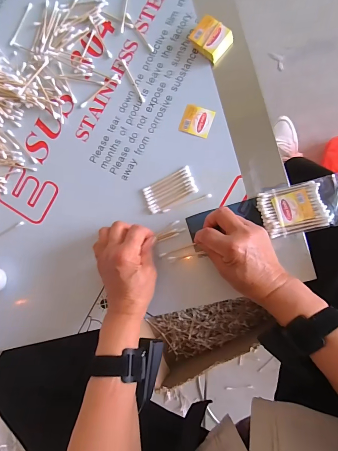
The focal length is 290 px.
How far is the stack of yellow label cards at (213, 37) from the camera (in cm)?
40.4
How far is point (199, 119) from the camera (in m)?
0.413
